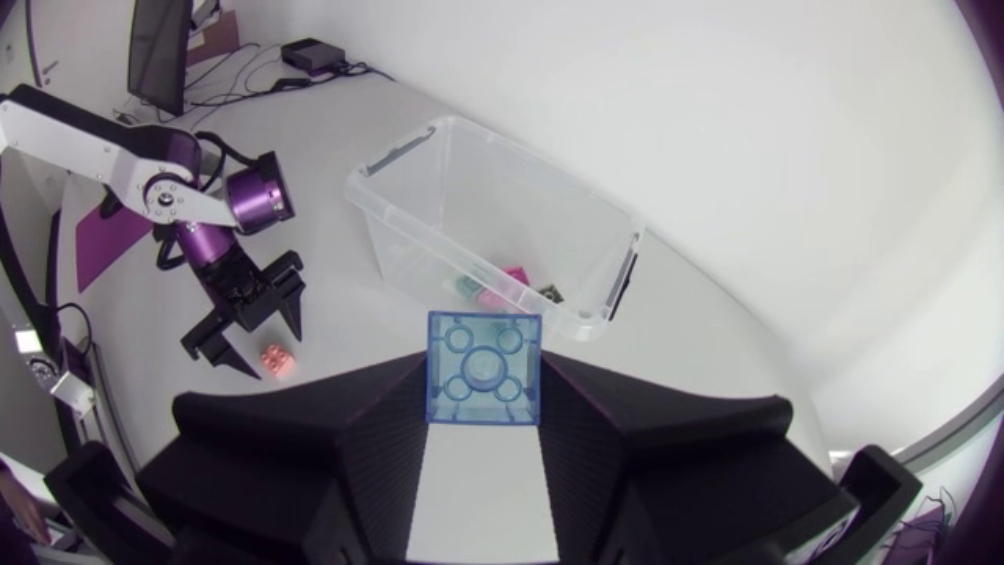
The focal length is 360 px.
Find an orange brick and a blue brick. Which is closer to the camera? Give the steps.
Orange brick: pixel (278, 360), depth ≈ 35.4 cm
Blue brick: pixel (485, 369), depth ≈ 9.9 cm
Compare the depths: 9.9 < 35.4
Answer: blue brick
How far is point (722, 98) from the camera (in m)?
0.42
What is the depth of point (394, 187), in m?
0.41
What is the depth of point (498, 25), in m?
0.59
